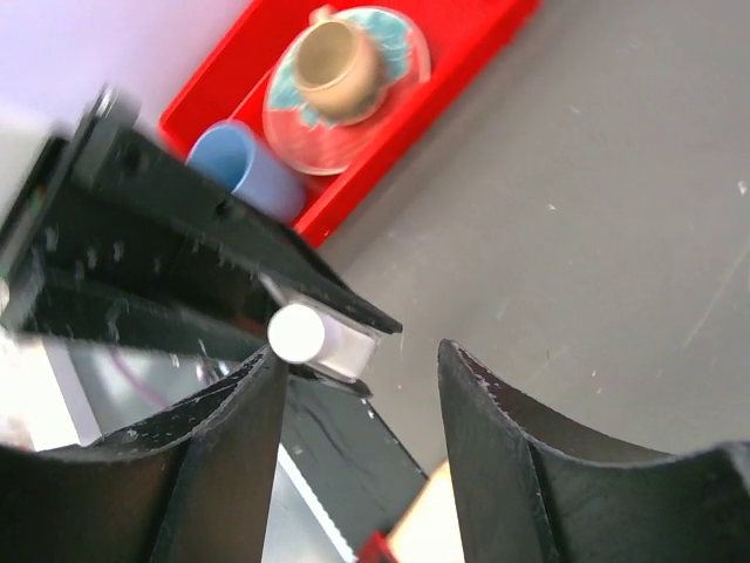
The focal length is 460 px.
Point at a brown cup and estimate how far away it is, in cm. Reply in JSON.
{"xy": [336, 59], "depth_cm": 52.0}
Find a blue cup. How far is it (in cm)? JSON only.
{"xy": [227, 153], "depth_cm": 51.3}
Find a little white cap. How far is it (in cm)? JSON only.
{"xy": [302, 334], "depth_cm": 16.0}
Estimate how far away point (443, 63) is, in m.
0.459
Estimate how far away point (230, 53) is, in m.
0.592
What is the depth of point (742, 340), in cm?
38.9
